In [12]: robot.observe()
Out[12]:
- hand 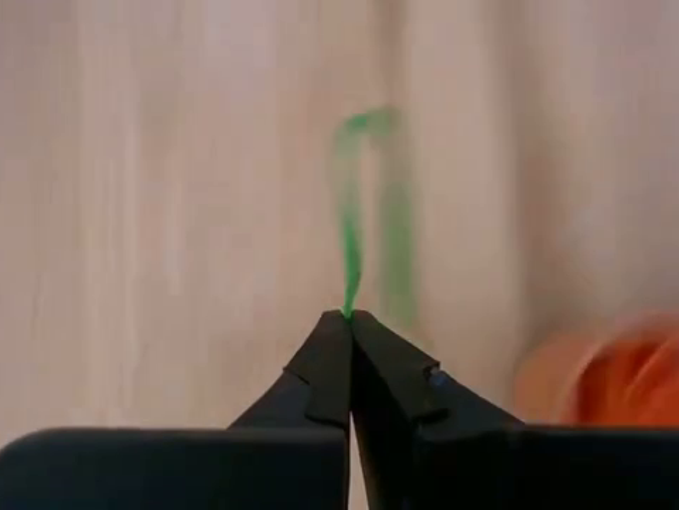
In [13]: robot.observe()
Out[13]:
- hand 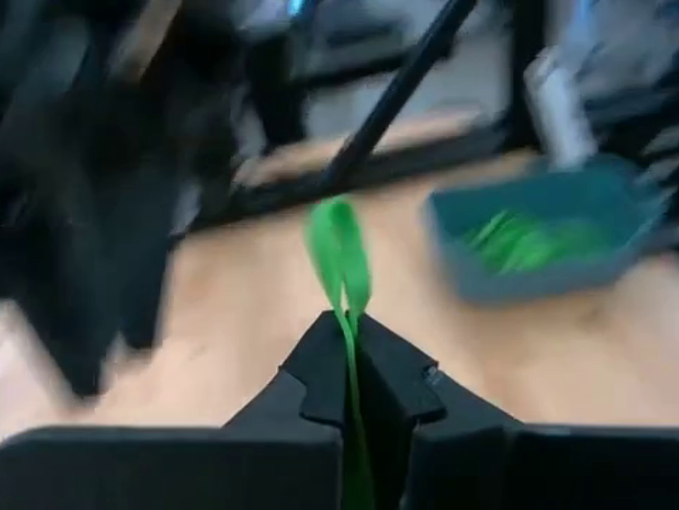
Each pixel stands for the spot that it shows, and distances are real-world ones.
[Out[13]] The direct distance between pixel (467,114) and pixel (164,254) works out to 60.3 centimetres.
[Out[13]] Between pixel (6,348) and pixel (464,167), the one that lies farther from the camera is pixel (464,167).
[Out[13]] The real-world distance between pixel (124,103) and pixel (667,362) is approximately 34.0 centimetres.
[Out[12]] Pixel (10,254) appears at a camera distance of 18.7 centimetres.
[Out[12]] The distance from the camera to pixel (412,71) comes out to 20.0 centimetres.
